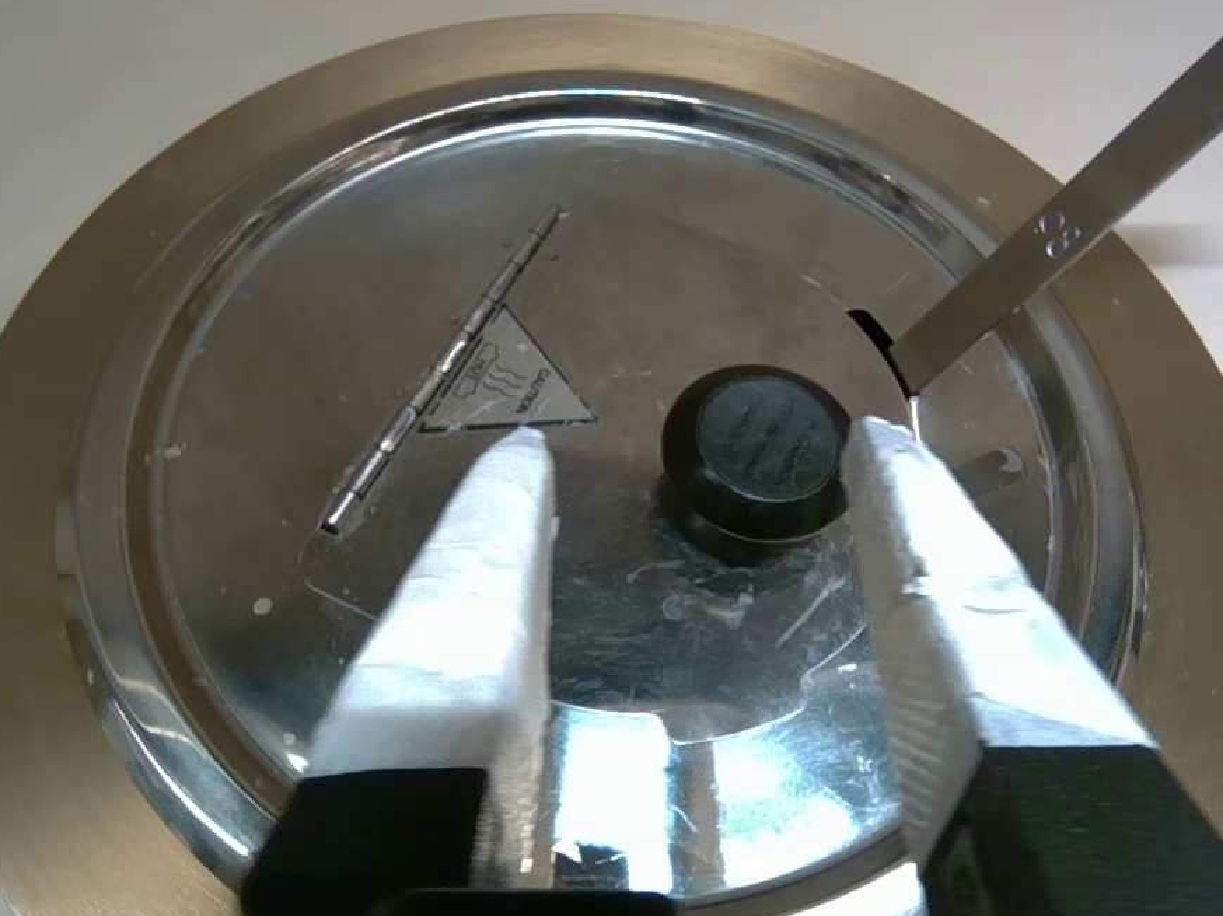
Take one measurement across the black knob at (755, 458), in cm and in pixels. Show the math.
Real size ≈ 4.4 cm
Opposite edges: (755, 366), (755, 562)
Size in pixels = 562 − 366 = 196 px
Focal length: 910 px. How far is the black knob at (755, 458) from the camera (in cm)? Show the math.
Distance from the camera = focal length × real size / size in pixels = 910 × 4.4 / 196 = 20.4 cm
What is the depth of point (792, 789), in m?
0.185
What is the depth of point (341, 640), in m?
0.194
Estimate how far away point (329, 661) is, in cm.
19.2
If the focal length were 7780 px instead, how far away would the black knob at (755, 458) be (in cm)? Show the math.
Distance from the camera = focal length × real size / size in pixels = 7780 × 4.4 / 196 = 174.7 cm
